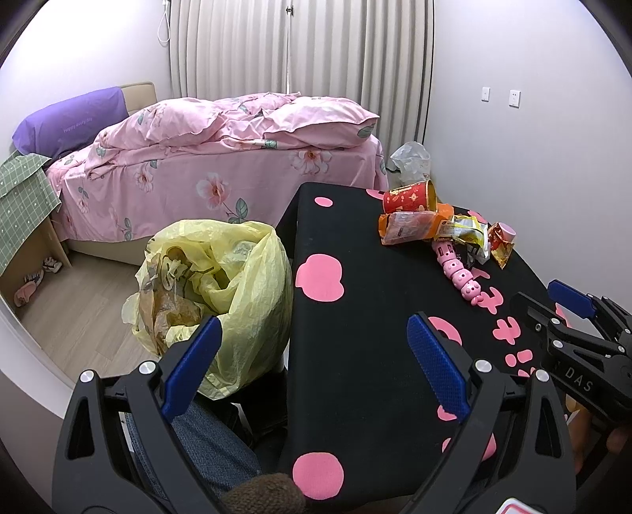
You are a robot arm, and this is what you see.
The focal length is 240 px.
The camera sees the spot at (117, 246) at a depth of 91.1 cm.
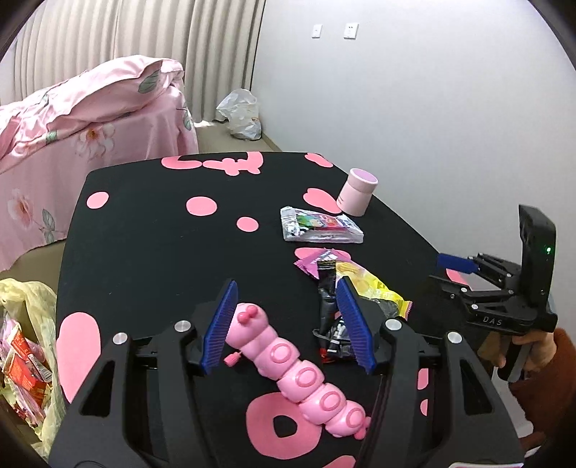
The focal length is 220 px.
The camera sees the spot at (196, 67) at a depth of 152.1 cm.
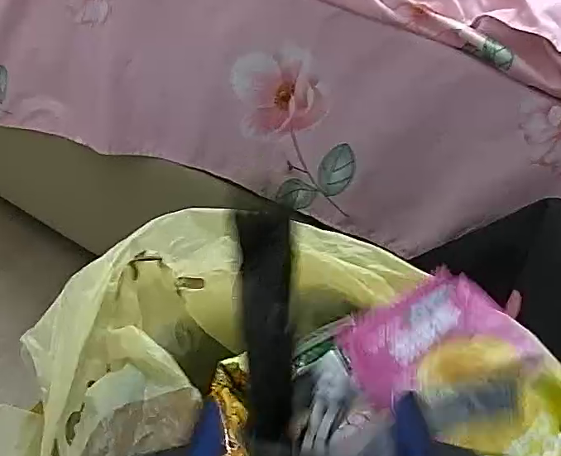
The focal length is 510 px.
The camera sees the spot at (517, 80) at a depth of 45.8 cm.
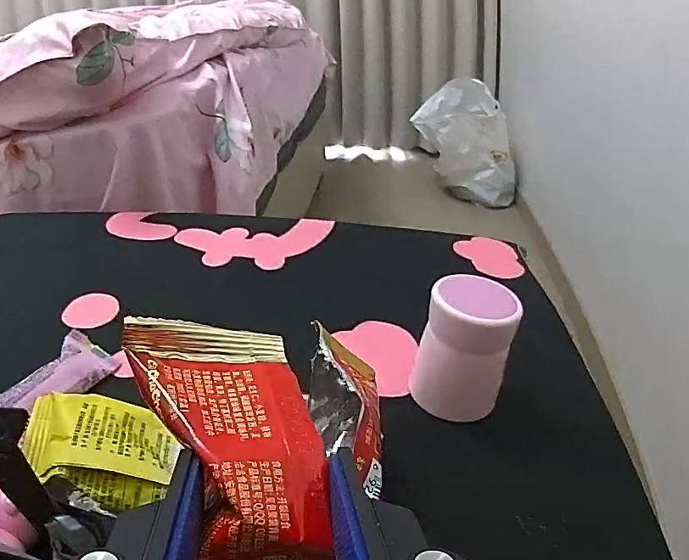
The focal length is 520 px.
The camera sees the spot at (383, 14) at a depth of 202.4 cm.
